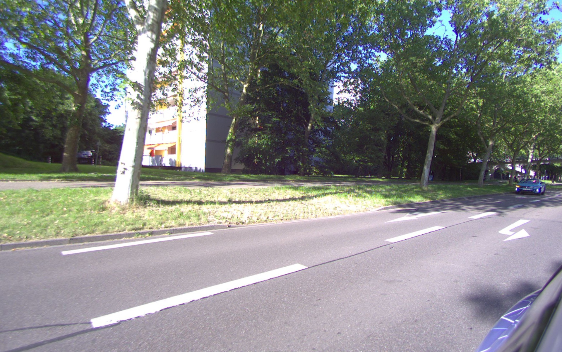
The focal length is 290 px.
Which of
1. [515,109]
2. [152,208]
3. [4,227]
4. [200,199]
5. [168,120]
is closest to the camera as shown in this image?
[4,227]

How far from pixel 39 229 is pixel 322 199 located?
9.69 m

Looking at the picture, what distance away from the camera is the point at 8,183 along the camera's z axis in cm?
1071

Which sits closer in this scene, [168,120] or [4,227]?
[4,227]

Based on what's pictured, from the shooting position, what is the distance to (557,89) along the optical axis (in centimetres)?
2225

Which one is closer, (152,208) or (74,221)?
(74,221)

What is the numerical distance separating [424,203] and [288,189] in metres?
7.05

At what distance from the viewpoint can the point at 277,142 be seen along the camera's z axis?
24.7 meters

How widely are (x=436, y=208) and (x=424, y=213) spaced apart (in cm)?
245

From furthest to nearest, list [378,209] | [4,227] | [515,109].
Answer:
[515,109] → [378,209] → [4,227]

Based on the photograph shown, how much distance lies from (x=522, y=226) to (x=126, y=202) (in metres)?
11.4

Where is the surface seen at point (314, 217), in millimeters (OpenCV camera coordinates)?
(1228, 1436, 9676)

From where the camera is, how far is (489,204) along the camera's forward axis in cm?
1480

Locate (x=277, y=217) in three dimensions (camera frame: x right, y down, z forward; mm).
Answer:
(-5, 1349, 9026)

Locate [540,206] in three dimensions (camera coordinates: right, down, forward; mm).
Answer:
(12816, 1605, 14137)

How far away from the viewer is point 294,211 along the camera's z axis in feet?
33.2

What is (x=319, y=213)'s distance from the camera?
10158 millimetres

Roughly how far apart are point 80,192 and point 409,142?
3628 cm

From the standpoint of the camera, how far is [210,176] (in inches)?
740

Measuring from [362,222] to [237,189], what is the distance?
5.82 m

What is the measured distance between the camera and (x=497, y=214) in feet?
37.0

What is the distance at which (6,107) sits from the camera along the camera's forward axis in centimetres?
1900

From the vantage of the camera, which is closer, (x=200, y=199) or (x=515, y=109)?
(x=200, y=199)
